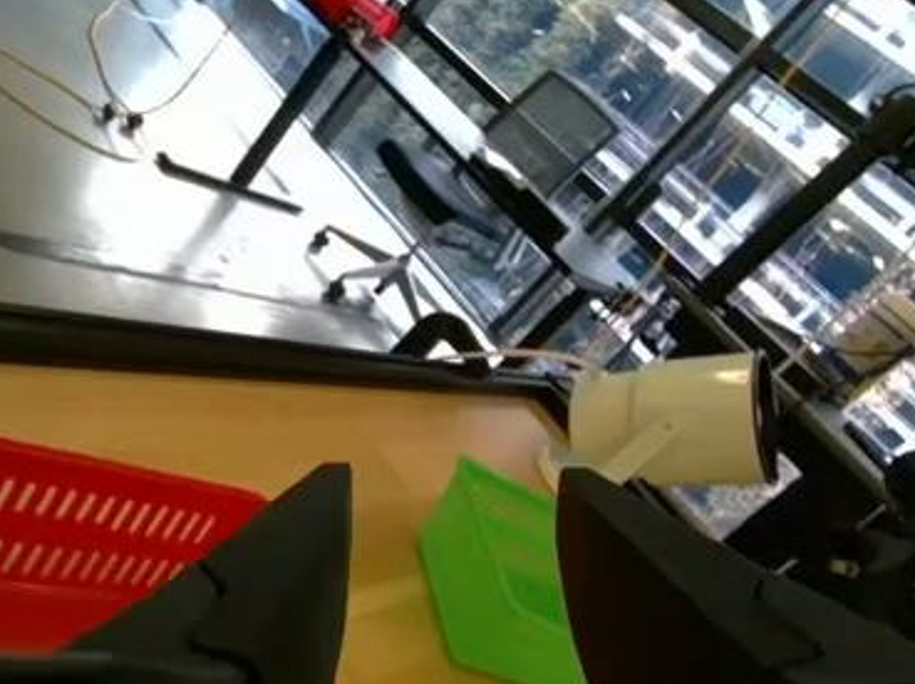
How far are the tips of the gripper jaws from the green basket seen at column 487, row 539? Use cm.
32.7 centimetres
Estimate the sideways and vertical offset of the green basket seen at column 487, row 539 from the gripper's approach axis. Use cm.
right 4.7 centimetres, down 17.8 centimetres
